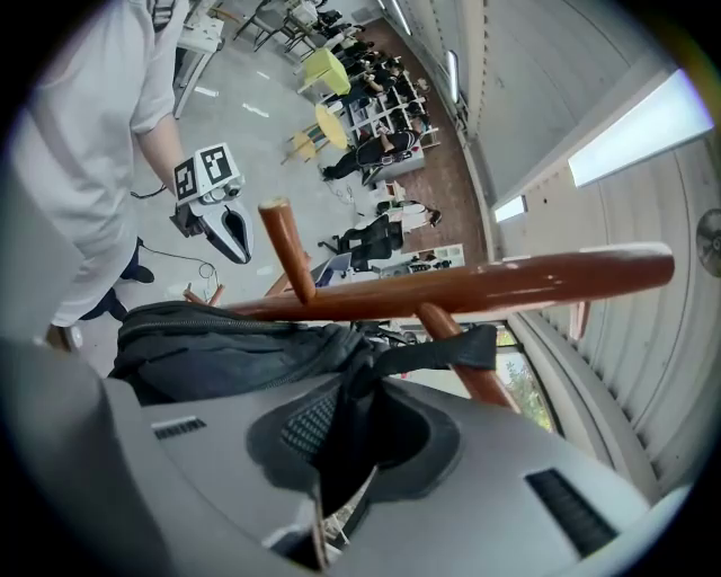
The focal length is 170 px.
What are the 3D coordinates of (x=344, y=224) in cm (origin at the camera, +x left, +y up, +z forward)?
(32.2, 112.2, 293.0)

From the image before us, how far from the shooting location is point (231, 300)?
4.127 ft

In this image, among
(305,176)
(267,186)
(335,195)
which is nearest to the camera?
(267,186)

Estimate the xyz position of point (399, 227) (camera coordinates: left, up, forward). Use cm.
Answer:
(-39.4, 63.4, 170.7)

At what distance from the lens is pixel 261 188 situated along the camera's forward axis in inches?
61.22

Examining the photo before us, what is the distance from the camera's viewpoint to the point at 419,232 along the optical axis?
4208 millimetres

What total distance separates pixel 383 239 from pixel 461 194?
10.886 feet

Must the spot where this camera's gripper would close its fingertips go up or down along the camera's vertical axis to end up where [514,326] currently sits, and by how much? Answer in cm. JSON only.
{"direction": "down", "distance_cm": 64.6}

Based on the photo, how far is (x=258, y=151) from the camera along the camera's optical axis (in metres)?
1.47

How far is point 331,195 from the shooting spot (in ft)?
8.79

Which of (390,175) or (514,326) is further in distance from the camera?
(390,175)

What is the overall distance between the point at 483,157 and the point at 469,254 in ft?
7.66

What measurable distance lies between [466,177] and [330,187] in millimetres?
3363

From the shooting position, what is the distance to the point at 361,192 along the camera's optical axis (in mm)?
3632

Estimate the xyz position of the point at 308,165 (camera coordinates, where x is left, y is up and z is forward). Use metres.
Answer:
(0.821, 1.860, 2.188)

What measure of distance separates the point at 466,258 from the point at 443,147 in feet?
9.79

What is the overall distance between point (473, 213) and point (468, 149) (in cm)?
160.2

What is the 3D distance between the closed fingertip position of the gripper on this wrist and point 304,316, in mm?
70

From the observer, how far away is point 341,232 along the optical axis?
112.19 inches

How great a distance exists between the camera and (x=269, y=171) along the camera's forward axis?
1627mm

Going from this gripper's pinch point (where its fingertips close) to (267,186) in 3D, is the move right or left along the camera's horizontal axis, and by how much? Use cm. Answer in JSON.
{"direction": "left", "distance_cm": 106.8}

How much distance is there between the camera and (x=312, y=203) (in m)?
2.27

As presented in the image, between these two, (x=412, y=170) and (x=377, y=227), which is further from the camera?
(x=412, y=170)

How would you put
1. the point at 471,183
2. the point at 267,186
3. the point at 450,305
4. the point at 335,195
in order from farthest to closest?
the point at 471,183
the point at 335,195
the point at 267,186
the point at 450,305

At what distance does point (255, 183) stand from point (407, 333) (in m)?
2.45

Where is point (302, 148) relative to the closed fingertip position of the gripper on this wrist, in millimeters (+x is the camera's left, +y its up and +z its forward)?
(720, 1752, 1556)

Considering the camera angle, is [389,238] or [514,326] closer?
[389,238]
